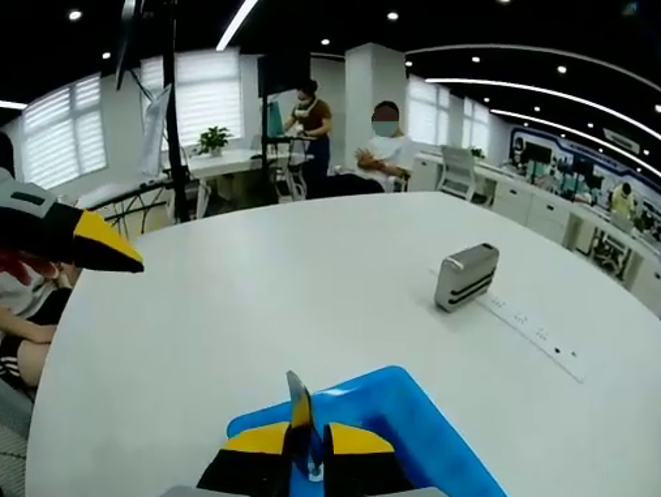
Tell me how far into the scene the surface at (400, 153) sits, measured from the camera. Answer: Maybe 197.1cm.
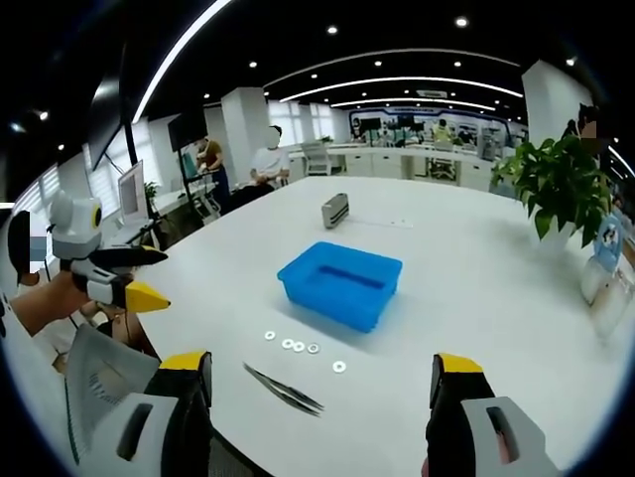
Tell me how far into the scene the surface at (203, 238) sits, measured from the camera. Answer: Maybe 64.0cm.
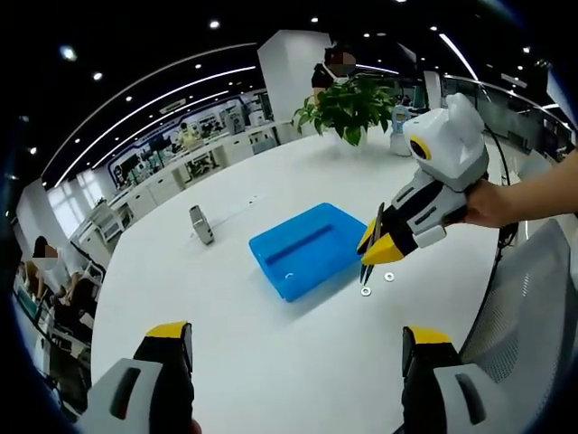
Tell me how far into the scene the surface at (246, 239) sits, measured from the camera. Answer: Maybe 41.3cm.
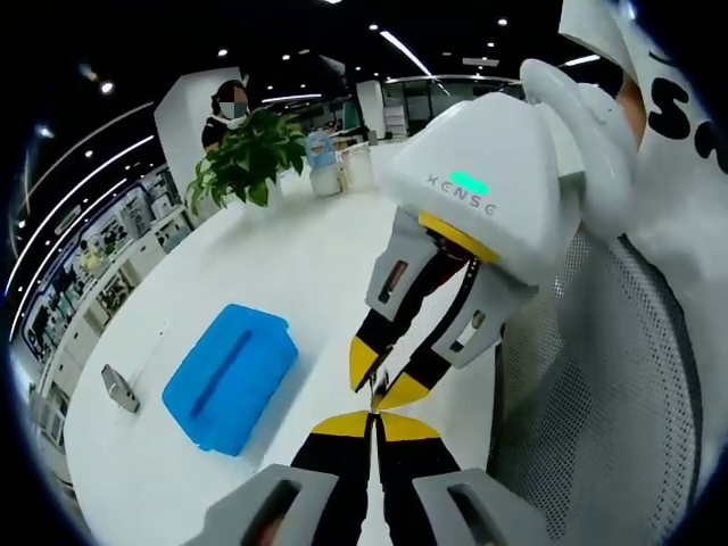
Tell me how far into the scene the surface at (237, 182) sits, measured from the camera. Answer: Maybe 49.4cm.
